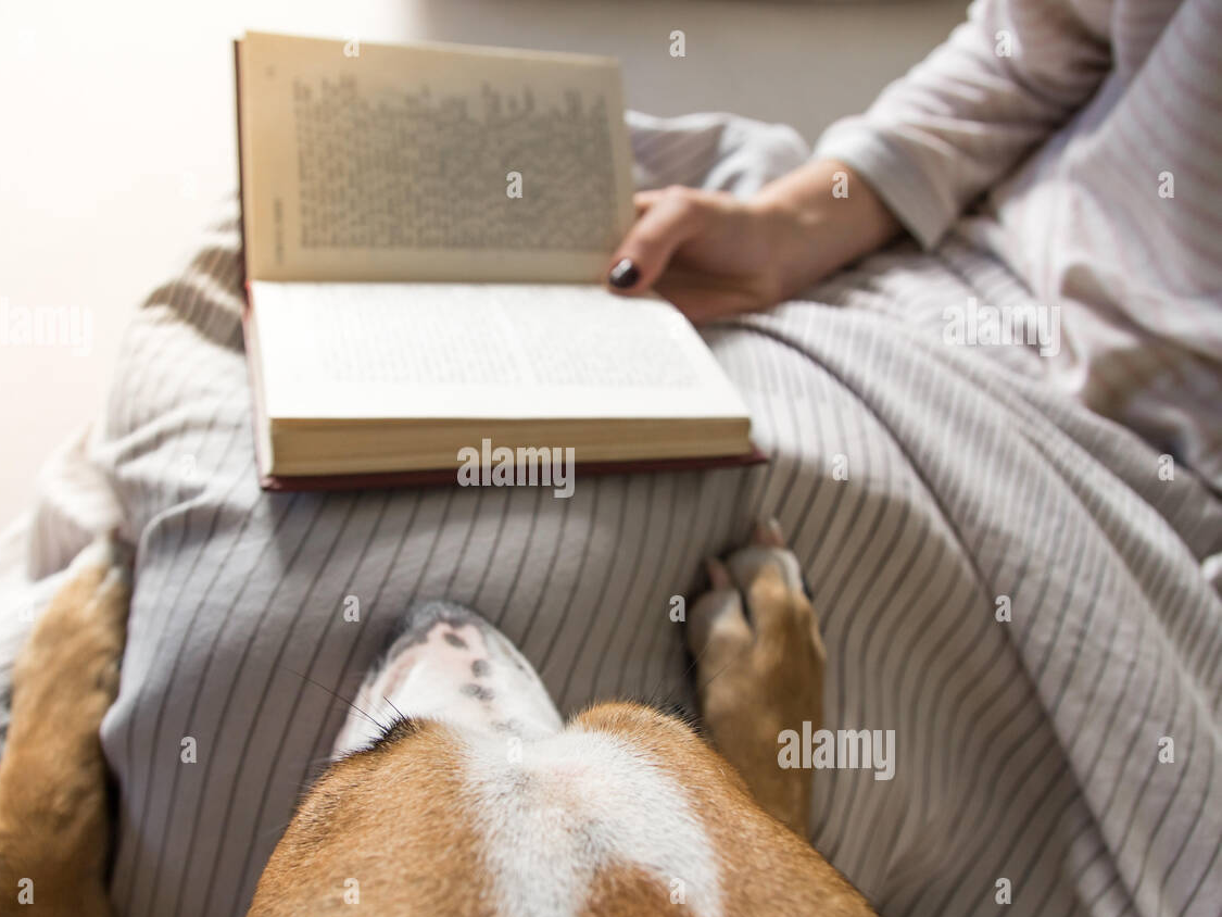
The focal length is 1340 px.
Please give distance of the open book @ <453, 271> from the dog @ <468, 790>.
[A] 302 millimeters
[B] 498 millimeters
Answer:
A
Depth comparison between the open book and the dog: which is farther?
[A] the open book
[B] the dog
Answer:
A
